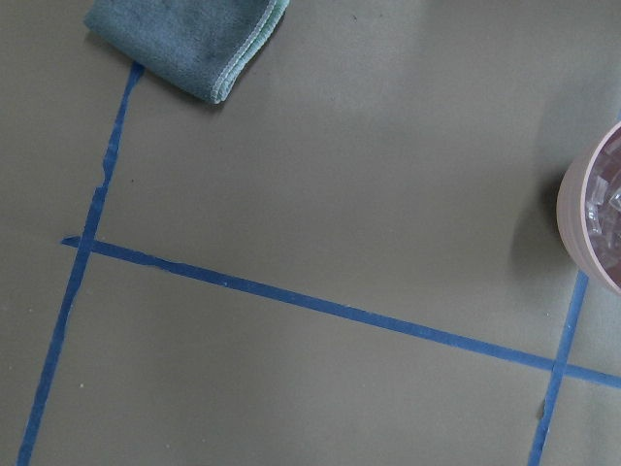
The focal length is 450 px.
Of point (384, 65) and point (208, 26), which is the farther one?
point (384, 65)

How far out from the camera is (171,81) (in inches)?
13.55

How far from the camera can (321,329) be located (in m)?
0.363

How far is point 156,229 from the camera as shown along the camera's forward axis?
35.4 centimetres

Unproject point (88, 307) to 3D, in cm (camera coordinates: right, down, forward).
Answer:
(-17.4, 5.9, 35.0)

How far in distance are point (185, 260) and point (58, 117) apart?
0.148m

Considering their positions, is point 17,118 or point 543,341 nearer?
point 17,118

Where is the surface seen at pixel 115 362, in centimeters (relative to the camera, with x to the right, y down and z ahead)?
(-15.4, 10.3, 35.2)

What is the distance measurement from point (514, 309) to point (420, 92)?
0.643ft

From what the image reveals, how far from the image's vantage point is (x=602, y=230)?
343 millimetres

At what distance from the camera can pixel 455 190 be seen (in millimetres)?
371

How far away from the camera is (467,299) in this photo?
14.63 inches

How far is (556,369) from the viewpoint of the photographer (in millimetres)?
377

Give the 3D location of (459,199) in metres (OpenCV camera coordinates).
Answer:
(0.122, -0.027, 0.371)

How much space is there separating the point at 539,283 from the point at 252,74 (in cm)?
29.3

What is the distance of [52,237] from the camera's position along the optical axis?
0.348m

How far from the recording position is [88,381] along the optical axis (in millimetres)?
350

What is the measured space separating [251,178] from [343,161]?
0.076 meters

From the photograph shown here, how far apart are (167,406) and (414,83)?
327mm

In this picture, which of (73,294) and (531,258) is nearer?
(73,294)

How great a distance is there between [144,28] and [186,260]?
0.585 feet
